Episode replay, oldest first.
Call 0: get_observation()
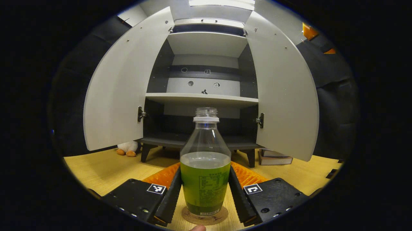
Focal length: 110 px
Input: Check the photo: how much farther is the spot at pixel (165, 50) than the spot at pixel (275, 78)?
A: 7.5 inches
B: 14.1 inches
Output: A
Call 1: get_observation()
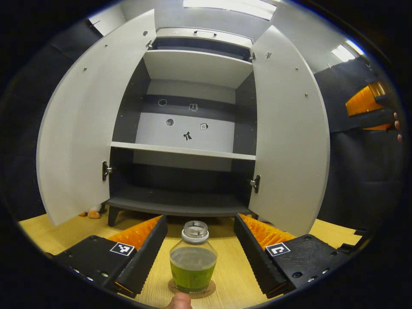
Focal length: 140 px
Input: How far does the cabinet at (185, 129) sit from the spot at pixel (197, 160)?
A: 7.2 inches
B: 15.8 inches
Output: A
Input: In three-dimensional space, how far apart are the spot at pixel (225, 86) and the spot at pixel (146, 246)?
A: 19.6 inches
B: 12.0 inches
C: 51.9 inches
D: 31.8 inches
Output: D
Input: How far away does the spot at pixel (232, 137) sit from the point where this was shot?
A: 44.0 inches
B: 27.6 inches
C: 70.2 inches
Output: B
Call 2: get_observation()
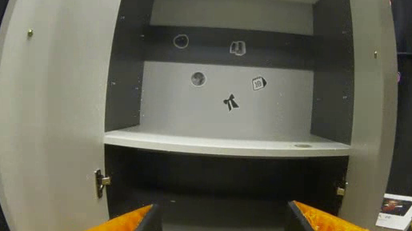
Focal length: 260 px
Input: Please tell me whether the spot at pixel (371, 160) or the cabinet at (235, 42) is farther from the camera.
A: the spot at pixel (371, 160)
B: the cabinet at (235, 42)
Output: B
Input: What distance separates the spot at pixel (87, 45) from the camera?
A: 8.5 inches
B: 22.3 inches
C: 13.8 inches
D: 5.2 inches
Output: C
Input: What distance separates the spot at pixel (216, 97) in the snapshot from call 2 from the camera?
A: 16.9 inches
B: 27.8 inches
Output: B
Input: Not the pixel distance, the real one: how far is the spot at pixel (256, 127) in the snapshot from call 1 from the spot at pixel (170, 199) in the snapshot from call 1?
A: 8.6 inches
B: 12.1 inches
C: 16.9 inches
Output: C
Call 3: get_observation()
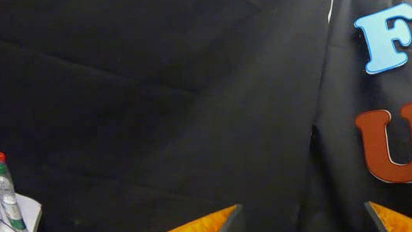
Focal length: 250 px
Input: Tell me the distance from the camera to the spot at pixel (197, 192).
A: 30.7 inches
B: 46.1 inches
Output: A
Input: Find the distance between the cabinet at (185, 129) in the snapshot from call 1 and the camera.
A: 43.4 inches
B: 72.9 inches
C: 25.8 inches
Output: C
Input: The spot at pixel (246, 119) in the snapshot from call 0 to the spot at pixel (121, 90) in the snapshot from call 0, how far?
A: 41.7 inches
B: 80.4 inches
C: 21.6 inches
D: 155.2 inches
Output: C
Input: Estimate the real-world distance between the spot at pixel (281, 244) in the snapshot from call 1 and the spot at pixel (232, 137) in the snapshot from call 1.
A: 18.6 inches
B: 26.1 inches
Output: B
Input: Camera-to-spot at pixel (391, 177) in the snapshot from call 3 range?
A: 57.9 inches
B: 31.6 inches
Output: B
